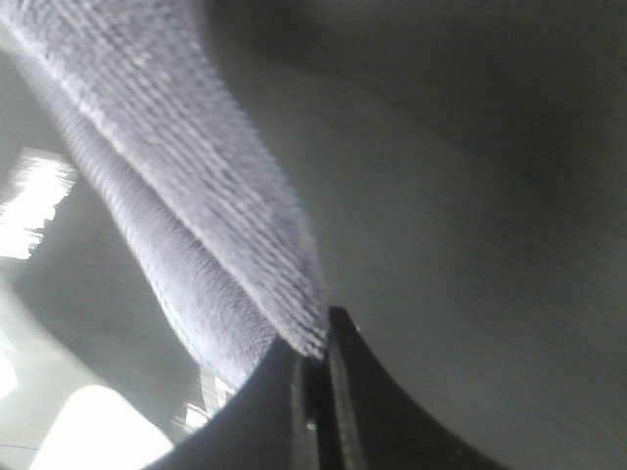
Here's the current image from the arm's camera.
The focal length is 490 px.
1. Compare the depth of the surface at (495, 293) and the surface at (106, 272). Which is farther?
The surface at (106, 272), I'd say.
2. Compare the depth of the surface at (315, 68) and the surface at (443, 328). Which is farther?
The surface at (315, 68), I'd say.
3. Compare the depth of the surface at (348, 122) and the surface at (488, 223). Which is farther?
The surface at (348, 122), I'd say.
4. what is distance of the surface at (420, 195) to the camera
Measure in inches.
It's about 12.8 in away.
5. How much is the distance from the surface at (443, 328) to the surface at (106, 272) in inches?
It comes to 11.6 in.
